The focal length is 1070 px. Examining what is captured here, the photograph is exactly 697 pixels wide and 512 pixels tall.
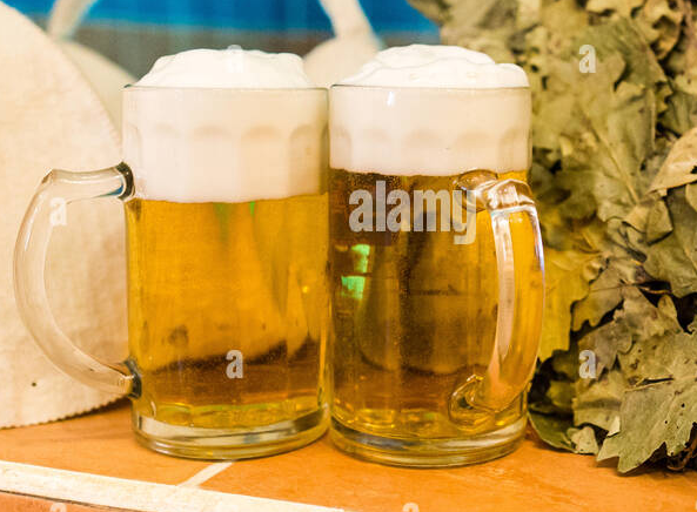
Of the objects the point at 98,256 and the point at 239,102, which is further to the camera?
the point at 98,256

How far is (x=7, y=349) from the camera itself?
24.6 inches

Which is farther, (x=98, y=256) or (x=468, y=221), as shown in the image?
(x=98, y=256)

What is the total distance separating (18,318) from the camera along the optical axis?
63 centimetres

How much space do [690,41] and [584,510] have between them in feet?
0.94

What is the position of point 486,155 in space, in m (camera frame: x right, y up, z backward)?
(0.07, 0.05, -0.52)

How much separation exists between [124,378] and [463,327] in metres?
0.19

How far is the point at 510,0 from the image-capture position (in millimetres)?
752

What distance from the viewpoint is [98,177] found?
0.57 m

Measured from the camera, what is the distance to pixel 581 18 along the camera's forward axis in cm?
68

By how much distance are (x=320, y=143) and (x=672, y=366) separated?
0.71ft

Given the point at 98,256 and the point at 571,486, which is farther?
the point at 98,256

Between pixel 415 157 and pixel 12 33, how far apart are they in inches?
10.8

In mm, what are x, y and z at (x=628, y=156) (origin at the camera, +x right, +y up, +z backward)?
(155, 55, -585)

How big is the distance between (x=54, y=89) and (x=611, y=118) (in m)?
0.33

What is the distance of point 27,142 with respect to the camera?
0.64m

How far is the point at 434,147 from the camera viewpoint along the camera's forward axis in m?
0.51

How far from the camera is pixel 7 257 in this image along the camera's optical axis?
0.63 metres

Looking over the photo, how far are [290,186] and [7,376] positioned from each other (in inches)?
8.2

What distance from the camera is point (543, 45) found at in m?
0.69

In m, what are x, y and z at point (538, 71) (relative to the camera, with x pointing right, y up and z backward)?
(0.12, 0.12, -0.68)
